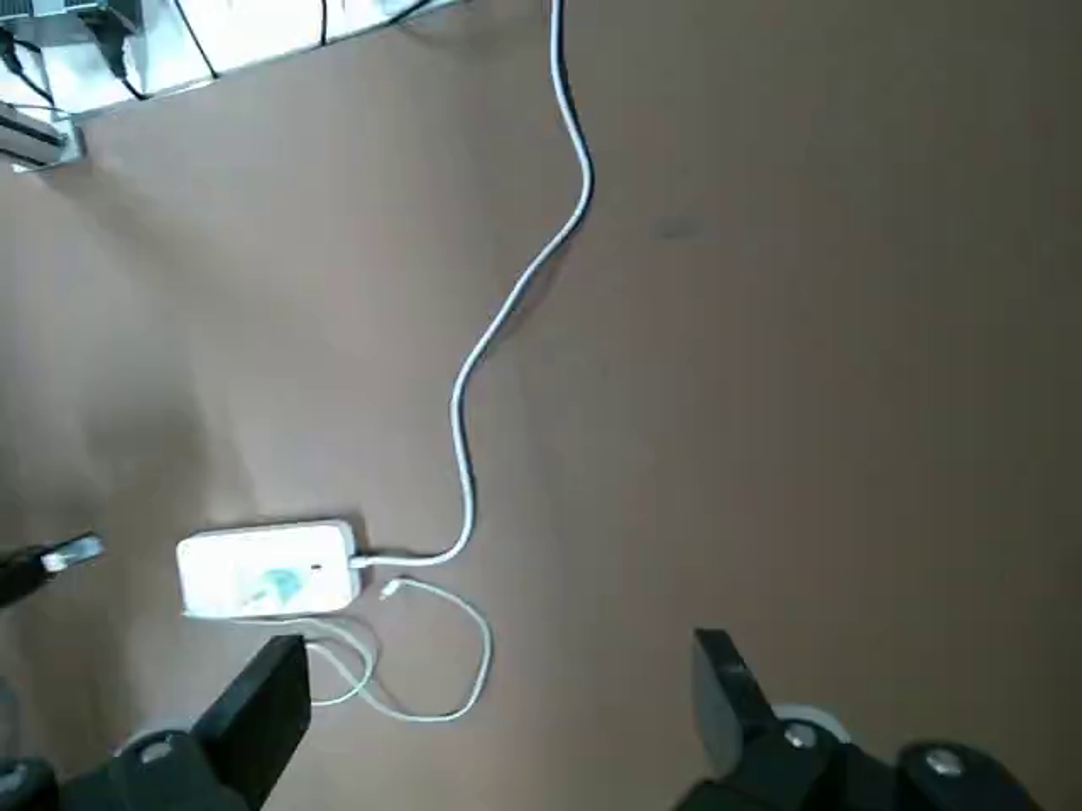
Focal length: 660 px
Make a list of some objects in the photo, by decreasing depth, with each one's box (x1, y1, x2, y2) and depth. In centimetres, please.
1. white power adapter: [176, 520, 360, 620], 66.1 cm
2. black power plug: [81, 14, 149, 101], 66.0 cm

